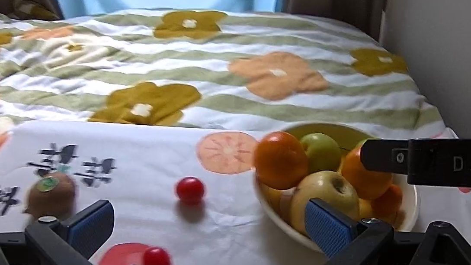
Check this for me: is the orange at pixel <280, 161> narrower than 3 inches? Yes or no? Yes
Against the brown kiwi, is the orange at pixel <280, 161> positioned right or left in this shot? right
